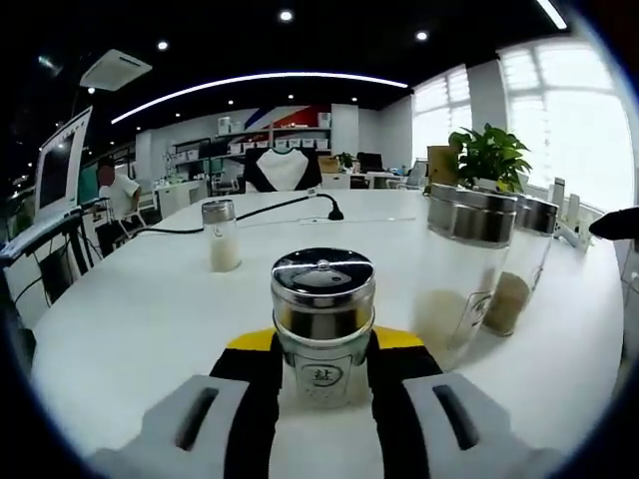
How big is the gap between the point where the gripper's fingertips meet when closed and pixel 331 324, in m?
0.056

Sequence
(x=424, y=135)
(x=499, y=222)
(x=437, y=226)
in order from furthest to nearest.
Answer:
(x=424, y=135) > (x=437, y=226) > (x=499, y=222)

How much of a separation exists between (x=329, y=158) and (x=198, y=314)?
9.551ft

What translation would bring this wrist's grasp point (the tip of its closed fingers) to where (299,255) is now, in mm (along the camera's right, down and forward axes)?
(-10, -42, -31)

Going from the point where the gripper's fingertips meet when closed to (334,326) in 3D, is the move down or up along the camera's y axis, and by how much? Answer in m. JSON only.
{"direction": "up", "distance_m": 0.018}

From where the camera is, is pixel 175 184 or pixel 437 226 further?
pixel 175 184

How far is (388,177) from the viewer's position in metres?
2.815

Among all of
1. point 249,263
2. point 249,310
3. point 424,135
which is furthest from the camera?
point 424,135

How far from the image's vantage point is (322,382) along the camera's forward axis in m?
0.082

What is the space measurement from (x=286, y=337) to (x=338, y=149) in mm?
5081

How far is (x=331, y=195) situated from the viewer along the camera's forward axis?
85.6 cm

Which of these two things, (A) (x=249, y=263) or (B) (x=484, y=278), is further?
(A) (x=249, y=263)

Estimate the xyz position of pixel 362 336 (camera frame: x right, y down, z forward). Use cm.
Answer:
(1.5, 4.1, 7.9)

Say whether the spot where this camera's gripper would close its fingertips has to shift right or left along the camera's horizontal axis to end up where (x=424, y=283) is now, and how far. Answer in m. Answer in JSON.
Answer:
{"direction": "right", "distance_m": 0.057}

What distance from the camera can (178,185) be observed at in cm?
252.9

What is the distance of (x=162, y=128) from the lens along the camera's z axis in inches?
147.61

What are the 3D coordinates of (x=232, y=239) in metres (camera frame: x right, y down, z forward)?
(-0.120, 0.002, 0.247)

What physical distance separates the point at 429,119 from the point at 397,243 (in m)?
3.837

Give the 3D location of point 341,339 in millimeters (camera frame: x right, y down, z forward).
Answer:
(6, 39, 74)

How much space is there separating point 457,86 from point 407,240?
3.430m

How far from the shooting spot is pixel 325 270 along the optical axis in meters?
0.083

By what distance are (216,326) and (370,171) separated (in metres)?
3.169

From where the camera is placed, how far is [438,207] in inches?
3.74

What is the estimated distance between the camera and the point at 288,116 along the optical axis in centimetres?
448.6

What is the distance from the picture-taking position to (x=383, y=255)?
0.297 meters

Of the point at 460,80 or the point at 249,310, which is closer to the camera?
the point at 249,310

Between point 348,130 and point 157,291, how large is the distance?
5.247 m
